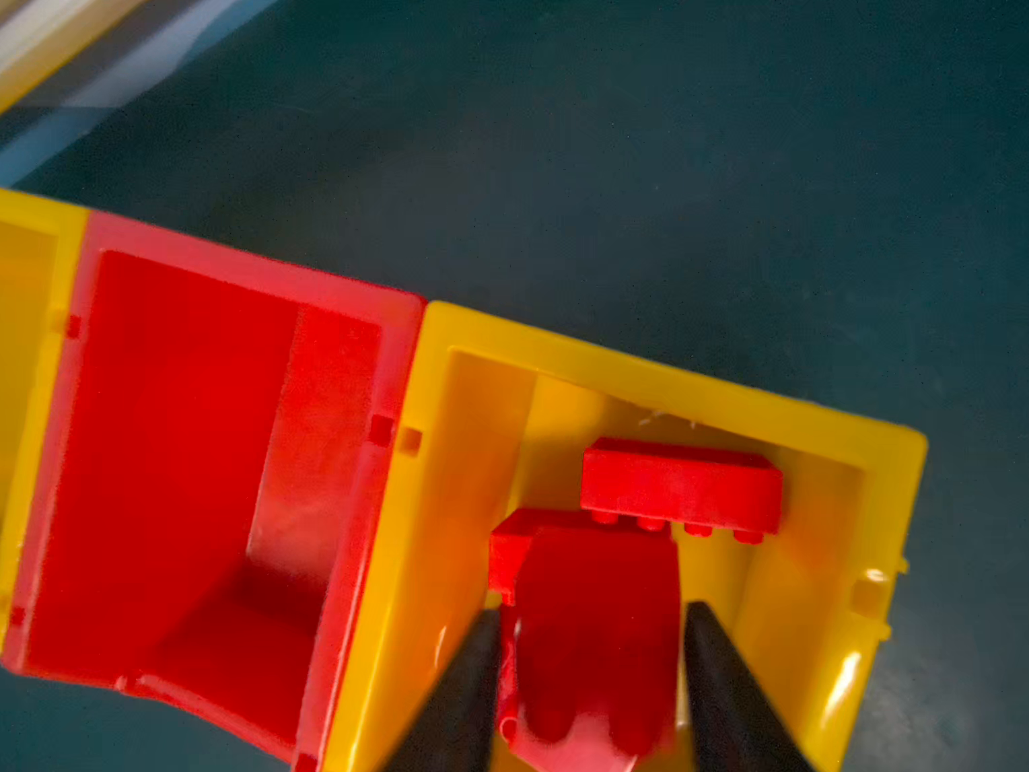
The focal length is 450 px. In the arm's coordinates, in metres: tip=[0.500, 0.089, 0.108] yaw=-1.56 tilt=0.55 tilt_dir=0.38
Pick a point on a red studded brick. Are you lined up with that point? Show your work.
Red studded brick: at (595, 630)
Where the gripper would land: (570, 637)
Gap right in the image ≈ 0.006 m
Gap up in the image ≈ 0.005 m
Image right, in the arm's axes = (cos(yaw), sin(yaw)) = (cos(-1.56), sin(-1.56)) = (0.011, -1.000)
Image up, in the arm's axes = (-sin(yaw), cos(yaw)) = (1.000, 0.011)
Move = gap right * image right + gap up * image up = 0.006 * (0.011, -1.000) + 0.005 * (1.000, 0.011) = (0.005, -0.006) m
Goal = tip + move = (0.500, 0.089) + (0.005, -0.006) = (0.505, 0.083) m
Distance to move = sqrt(0.005^2 + (-0.006)^2) = 0.008 m
Lined up (within 0.02 m)? 0.008 < 0.02, so yes
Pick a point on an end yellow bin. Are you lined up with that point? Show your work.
End yellow bin: at (628, 391)
Where the gripper would land: (570, 637)
Gap right in the image ≈ 0.012 m
Gap up in the image ≈ 0.048 m
Image right, in the arm's axes = (cos(yaw), sin(yaw)) = (cos(-1.56), sin(-1.56)) = (0.011, -1.000)
Image up, in the arm's axes = (-sin(yaw), cos(yaw)) = (1.000, 0.011)
Move = gap right * image right + gap up * image up = 0.012 * (0.011, -1.000) + 0.048 * (1.000, 0.011) = (0.048, -0.011) m
Goal = tip + move = (0.500, 0.089) + (0.048, -0.011) = (0.548, 0.078) m
Distance to move = sqrt(0.048^2 + (-0.011)^2) = 0.049 m
Lined up (within 0.02 m)? 0.049 >= 0.02, so no
